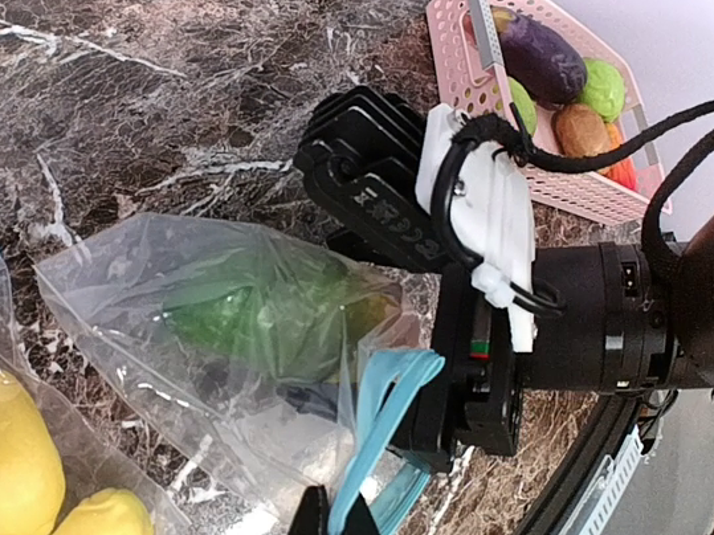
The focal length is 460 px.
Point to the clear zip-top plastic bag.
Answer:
[122, 286]

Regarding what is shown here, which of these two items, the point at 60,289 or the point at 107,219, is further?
the point at 107,219

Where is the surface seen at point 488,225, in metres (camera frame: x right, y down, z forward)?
(0.035, -0.011, 0.117)

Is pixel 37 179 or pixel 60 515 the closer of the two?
pixel 60 515

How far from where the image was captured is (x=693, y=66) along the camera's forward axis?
0.471 meters

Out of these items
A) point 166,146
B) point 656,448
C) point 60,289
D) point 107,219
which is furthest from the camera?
point 656,448

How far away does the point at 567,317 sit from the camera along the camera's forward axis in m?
0.145

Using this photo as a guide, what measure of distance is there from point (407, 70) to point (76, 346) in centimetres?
32.7

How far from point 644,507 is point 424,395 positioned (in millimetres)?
517

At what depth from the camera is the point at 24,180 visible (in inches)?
7.82

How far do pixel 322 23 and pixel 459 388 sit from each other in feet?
1.012

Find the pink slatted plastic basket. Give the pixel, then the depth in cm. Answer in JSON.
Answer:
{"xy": [460, 1], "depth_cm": 34.6}

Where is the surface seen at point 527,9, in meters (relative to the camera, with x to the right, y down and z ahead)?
(0.181, -0.264, 0.397)

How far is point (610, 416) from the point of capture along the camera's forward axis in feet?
1.367

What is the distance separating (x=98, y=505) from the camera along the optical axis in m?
0.156

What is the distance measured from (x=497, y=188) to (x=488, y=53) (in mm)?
228

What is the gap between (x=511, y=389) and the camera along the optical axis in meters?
0.142

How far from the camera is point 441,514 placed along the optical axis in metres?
0.289

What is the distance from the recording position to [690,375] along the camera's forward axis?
130 mm
